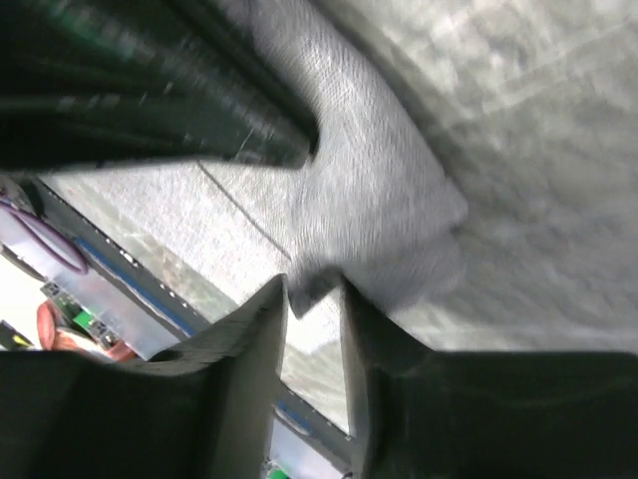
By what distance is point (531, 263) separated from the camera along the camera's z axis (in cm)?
10.8

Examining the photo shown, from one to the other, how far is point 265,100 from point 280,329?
0.073m

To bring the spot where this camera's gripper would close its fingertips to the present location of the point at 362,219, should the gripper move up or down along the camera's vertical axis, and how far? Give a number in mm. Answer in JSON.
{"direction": "up", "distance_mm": 24}

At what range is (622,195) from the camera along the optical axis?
8.3 cm

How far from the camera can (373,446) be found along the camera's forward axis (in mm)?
63

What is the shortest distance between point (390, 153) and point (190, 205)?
0.420ft

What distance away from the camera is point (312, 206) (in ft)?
0.407

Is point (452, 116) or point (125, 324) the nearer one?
point (452, 116)

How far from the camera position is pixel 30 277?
1.029 meters

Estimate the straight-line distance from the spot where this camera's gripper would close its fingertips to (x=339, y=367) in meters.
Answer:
0.107

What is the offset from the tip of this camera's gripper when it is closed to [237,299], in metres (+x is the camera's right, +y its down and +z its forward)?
(-0.052, 0.022, 0.102)

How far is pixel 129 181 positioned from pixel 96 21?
0.171m

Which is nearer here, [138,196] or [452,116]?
[452,116]

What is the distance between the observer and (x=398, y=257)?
0.117 meters

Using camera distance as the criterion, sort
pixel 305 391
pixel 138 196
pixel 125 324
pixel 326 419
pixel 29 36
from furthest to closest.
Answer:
pixel 125 324 → pixel 326 419 → pixel 305 391 → pixel 138 196 → pixel 29 36

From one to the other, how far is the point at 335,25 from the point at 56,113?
70mm

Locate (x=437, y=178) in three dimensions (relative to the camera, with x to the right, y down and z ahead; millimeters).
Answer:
(29, -15, 102)

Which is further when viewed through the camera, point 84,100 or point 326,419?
point 326,419

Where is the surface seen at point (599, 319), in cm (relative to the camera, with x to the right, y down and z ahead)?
(7.6, 2.3, 10.7)

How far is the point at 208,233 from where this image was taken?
8.14 inches

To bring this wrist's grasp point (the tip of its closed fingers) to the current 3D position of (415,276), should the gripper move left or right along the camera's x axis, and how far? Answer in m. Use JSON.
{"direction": "right", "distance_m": 0.032}

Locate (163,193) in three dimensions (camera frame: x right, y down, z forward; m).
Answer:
(-0.086, -0.023, 0.206)

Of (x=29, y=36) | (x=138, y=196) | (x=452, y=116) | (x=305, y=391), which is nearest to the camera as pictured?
(x=29, y=36)

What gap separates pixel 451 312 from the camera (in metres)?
0.142

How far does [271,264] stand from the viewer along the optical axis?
0.191 metres

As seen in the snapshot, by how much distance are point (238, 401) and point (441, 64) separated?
81 millimetres

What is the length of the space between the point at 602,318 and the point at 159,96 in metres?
0.126
